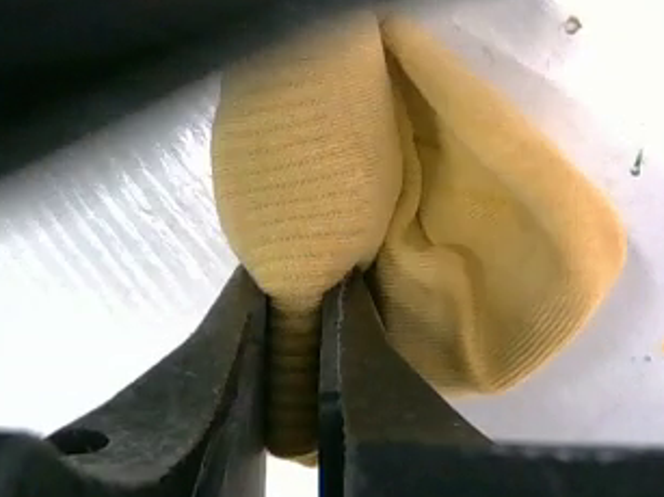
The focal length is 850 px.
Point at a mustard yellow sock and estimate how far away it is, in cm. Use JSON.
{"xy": [366, 152], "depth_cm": 12.6}
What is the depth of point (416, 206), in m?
0.138
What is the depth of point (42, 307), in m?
0.178
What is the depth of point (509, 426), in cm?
15.5
